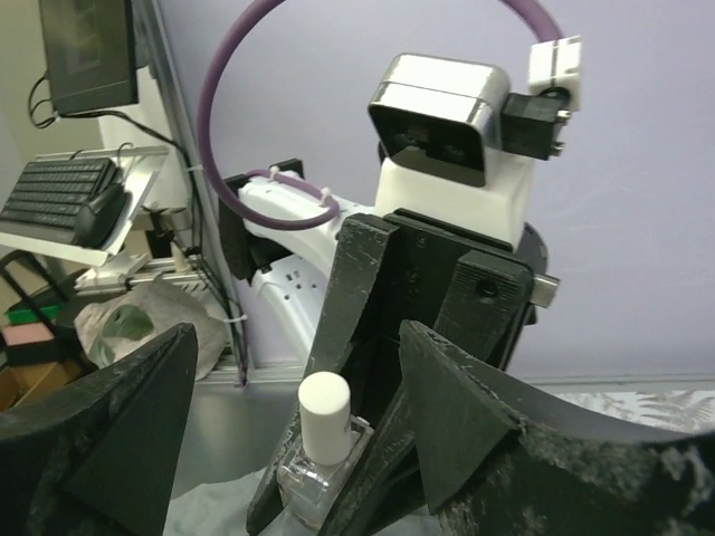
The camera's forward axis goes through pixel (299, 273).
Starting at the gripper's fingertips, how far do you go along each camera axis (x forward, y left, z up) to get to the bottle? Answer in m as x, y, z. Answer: (0.007, -0.007, -0.042)
